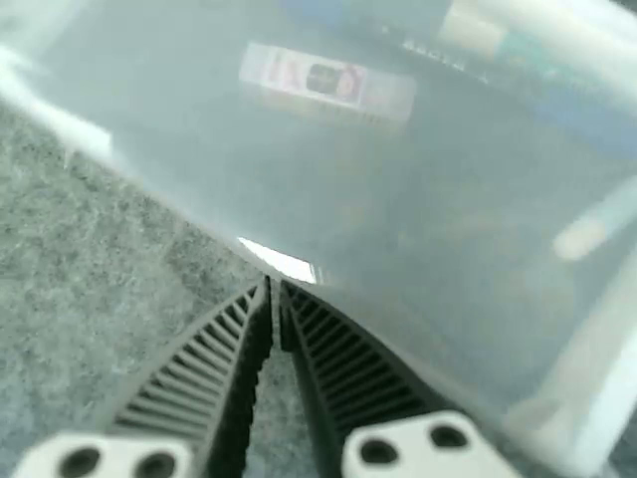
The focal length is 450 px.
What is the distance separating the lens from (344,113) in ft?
0.525

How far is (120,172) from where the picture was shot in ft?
0.601

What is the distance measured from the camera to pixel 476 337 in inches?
5.48

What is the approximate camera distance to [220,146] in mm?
172

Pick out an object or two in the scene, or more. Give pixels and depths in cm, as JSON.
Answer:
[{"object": "pouch", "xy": [397, 200], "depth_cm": 15.1}]

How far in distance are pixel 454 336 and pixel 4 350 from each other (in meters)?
0.161

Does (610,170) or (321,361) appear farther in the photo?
(610,170)

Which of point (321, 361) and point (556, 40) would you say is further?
point (556, 40)

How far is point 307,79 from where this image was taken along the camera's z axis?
16.7 cm

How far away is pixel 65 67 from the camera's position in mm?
200

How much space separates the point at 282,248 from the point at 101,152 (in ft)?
0.306

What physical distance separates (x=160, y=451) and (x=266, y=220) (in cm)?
9.6

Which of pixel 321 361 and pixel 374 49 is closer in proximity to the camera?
pixel 321 361

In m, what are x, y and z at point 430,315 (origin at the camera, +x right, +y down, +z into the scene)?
(0.036, 0.023, 0.143)

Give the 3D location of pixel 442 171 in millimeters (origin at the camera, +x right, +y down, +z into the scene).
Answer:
(44, -26, 160)

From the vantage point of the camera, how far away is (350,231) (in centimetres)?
15.2

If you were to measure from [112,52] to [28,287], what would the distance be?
0.105m

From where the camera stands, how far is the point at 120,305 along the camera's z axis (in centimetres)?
16.5
